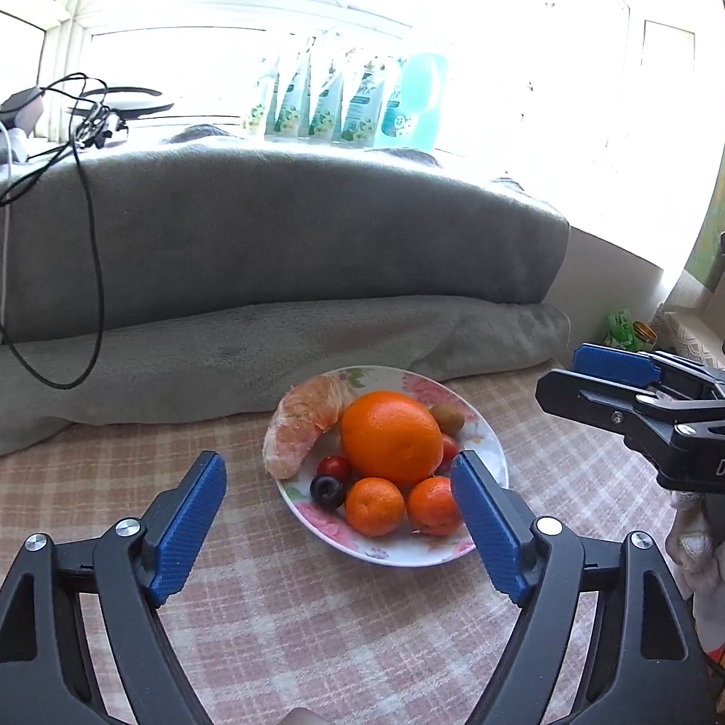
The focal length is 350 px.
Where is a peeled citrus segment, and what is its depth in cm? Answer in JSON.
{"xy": [311, 408], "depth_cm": 23.4}
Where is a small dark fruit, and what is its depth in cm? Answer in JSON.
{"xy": [327, 491], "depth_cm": 21.1}
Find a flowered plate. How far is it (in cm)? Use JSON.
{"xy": [404, 547], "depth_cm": 19.3}
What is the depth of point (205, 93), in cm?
67.5
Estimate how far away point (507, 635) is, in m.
0.162
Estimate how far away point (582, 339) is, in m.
0.594
